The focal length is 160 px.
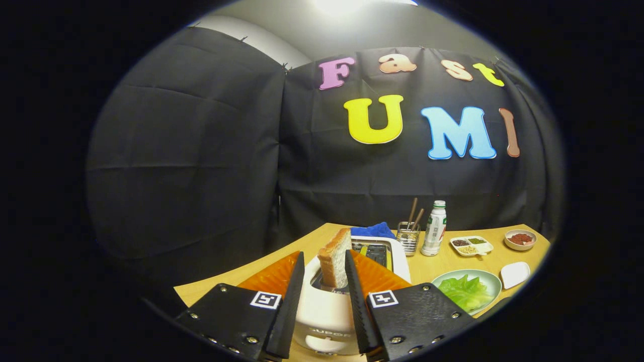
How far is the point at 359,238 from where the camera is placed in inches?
10.88

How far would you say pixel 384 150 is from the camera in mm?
731

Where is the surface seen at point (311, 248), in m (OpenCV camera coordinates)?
(-0.054, 0.250, 0.554)

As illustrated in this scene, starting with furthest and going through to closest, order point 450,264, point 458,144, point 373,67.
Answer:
point 373,67, point 458,144, point 450,264

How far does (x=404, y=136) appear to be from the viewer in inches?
26.66

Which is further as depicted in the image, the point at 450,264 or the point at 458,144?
the point at 458,144

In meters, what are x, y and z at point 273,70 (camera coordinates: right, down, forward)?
(-0.390, -0.986, 0.855)

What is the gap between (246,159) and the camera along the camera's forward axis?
81.2cm

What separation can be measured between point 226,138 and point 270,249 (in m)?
0.827

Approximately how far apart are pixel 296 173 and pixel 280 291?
3.035ft

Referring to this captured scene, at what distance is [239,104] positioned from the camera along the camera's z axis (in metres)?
0.705

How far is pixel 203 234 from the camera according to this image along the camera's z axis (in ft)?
1.926

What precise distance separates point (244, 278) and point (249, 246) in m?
0.558

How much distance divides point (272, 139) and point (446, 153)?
97.7cm

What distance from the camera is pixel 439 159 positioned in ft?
1.969

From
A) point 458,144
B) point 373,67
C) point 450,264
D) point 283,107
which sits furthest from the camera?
point 283,107

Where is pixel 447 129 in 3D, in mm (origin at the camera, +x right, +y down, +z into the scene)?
(555, -303, 561)

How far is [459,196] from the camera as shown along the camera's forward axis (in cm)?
56.0

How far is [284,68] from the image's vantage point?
0.944 m

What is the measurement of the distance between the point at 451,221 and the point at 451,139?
432mm

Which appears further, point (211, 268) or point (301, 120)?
point (301, 120)

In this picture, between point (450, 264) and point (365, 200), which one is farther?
point (365, 200)

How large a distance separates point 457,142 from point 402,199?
1.356 feet
